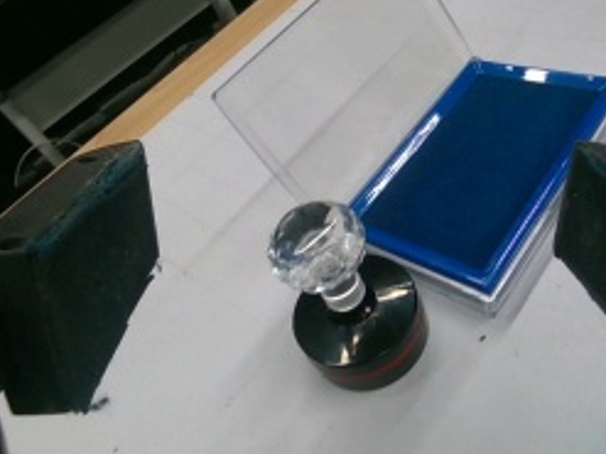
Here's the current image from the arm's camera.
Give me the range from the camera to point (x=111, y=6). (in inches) Point (x=111, y=6) sits about 62.7 inches away.
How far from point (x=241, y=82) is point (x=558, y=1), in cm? Straight line: 22.9 centimeters.
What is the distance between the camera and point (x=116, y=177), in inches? 3.5 inches.
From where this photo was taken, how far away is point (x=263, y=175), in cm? I'd estimate 32.9 centimeters.
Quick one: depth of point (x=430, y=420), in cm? Approximately 19.6 centimeters.
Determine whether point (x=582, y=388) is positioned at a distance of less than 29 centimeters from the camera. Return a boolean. True
